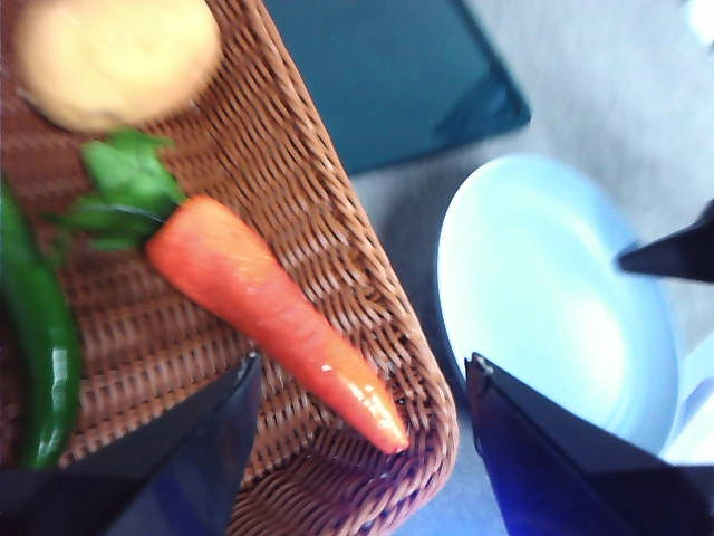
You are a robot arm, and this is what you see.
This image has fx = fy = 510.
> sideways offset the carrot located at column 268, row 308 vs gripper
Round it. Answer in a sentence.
The off-center distance of the carrot located at column 268, row 308 from the gripper centerline is 0.04 metres to the left.
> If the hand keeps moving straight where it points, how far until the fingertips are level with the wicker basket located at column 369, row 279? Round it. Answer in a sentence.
Counting only the direction the gripper points, the wicker basket located at column 369, row 279 is ahead of the jaw tips by 0.12 metres.
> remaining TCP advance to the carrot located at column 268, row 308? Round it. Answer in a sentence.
The approach-axis offset between the TCP and the carrot located at column 268, row 308 is 0.09 metres.
